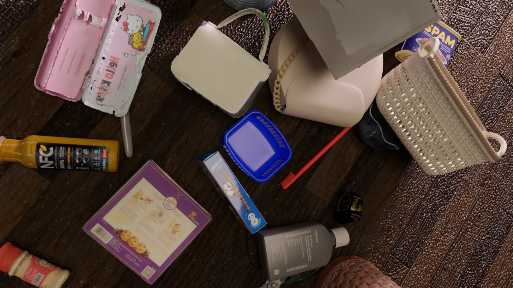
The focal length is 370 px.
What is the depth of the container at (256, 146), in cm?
67.1
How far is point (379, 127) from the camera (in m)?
0.706
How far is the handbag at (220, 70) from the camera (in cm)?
64.2
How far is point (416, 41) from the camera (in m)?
0.748
